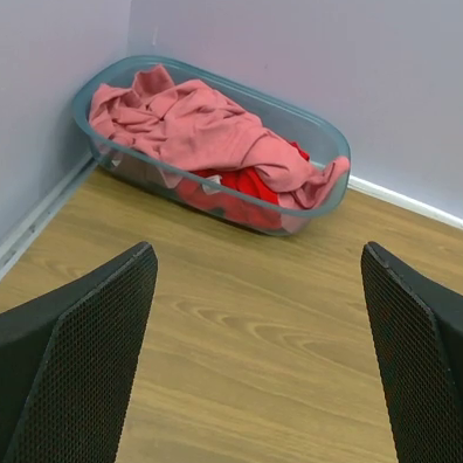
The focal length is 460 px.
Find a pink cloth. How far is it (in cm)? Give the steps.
Position in the image: (185, 125)
Endpoints: (99, 87), (333, 183)
Span in the image = √((333 − 99)² + (183 − 87)²) = 253 px
Physical span ≈ 32.7 cm
Distance from the camera = focal length × physical span / span in the image = 460 × 32.7 / 253 = 59.5 cm
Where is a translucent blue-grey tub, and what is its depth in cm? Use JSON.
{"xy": [297, 125], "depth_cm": 71.6}
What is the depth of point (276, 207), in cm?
53.0
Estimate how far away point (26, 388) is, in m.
0.074
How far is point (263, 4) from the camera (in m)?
0.630
